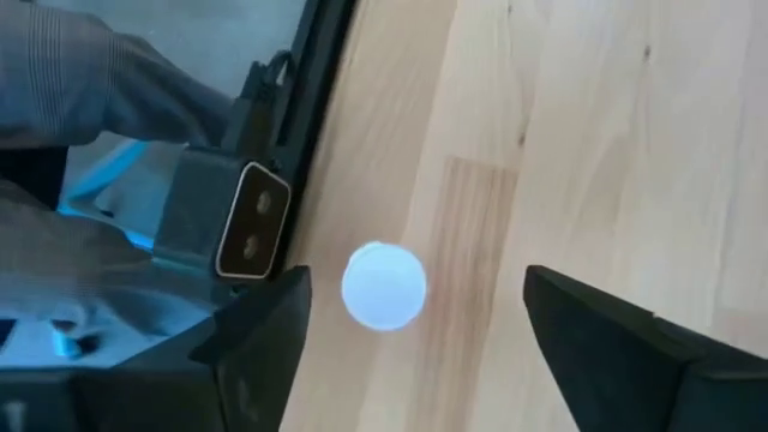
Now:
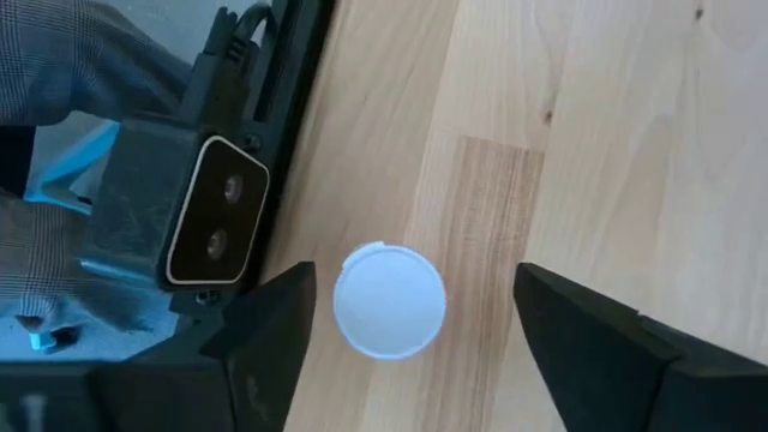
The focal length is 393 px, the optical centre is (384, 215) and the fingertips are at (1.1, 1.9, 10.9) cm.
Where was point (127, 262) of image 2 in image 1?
[188, 259]
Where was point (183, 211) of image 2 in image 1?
[228, 221]
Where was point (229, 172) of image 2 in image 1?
[261, 189]
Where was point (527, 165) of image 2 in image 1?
[504, 181]
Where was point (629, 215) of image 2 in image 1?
[590, 222]
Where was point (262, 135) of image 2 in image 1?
[283, 156]
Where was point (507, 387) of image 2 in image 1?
[489, 369]
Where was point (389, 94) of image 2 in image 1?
[388, 122]
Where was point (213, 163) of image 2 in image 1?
[249, 184]
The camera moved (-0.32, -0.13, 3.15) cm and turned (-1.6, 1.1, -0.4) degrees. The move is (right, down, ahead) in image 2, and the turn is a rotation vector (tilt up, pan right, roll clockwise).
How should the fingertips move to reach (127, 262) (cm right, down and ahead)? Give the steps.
Match in image 1: (188, 259)
Lens distortion: small
Without the rotation = (188, 259) rotated by (1.6, -1.1, 0.4) degrees = (179, 247)
Shift in x = 179 − 127 = 52 px
Pixels from centre = 179 − 384 = -205 px
Depth = (focal length × move right − pixels from centre × move ahead) ÷ shift = (393 × (-0.32) − (-205) × 3.15) ÷ 52 = (-125.76 − (-645.75)) ÷ 52 = 519.99 ÷ 52 = 10.0 cm
Right of the camera = (x − centre x) × depth ÷ focal length = (127 − 384) × 10.0 ÷ 393 = -6.5 cm
Down from the camera = (y − centre y) × depth ÷ focal length = (262 − 215) × 10.0 ÷ 393 = 1.2 cm
Offset = (right, down, depth) − fingertips = (-6.5, 1.2, 10.0) − (1.1, 1.9, 10.9) = (-7.6, -0.7, -0.9) cm
Would closing now pinch that exact spot? no
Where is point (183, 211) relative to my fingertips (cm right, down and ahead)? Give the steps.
Match in image 1: (228, 221)
Lens distortion: small
Without the rotation = (228, 221) rotated by (1.6, -1.1, 0.4) degrees = (219, 209)
Shift in x = 219 − 183 = 36 px
Pixels from centre = 219 − 384 = -165 px
Depth = (focal length × move right − pixels from centre × move ahead) ÷ shift = (393 × (-0.32) − (-165) × 3.15) ÷ 36 = (-125.76 − (-519.75)) ÷ 36 = 393.99 ÷ 36 = 10.9 cm
Right of the camera = (x − centre x) × depth ÷ focal length = (183 − 384) × 10.9 ÷ 393 = -5.6 cm
Down from the camera = (y − centre y) × depth ÷ focal length = (211 − 215) × 10.9 ÷ 393 = -0.1 cm
Offset = (right, down, depth) − fingertips = (-5.6, -0.1, 10.9) − (1.1, 1.9, 10.9) = (-6.7, -2.0, 0.0) cm
Would closing now pinch that exact spot? no
